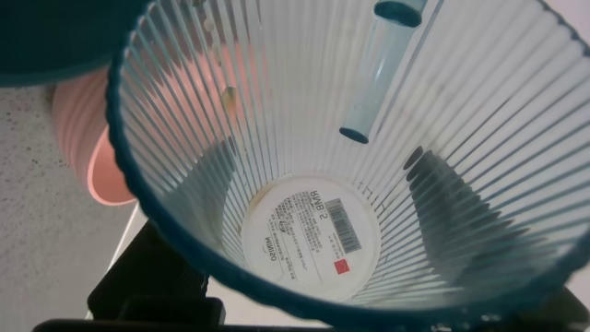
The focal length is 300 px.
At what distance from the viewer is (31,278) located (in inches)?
13.80

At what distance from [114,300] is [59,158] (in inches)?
9.76

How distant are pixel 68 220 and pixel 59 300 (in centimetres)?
22.8

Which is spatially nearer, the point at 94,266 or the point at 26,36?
the point at 26,36

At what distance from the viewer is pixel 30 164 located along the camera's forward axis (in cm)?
23.3

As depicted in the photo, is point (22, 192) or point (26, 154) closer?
point (26, 154)

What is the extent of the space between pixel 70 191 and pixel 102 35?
24.9 cm

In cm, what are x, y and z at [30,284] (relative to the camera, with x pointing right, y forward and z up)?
(-31.7, 35.8, -13.9)

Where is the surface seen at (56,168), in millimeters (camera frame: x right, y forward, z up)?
(-208, 261, 1)

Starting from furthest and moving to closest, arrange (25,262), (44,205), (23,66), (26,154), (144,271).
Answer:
(25,262) > (44,205) > (26,154) > (23,66) > (144,271)

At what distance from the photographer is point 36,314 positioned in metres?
0.433

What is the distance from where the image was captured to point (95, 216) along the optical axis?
14.98 inches

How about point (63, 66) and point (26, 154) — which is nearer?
point (63, 66)

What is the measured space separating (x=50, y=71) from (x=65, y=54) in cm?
1.0

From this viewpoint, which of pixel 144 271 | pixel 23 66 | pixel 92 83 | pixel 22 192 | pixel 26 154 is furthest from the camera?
pixel 22 192

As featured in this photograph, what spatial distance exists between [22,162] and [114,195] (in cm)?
6.8

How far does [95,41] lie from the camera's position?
0.116 metres

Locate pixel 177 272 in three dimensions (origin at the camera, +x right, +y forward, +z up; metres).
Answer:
(-0.030, 0.078, -0.027)

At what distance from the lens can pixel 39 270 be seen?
1.159 ft

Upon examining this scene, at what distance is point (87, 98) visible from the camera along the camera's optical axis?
0.169 metres

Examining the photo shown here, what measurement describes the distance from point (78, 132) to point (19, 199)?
0.141 meters

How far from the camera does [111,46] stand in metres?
0.117

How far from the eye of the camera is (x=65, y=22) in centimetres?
11.3
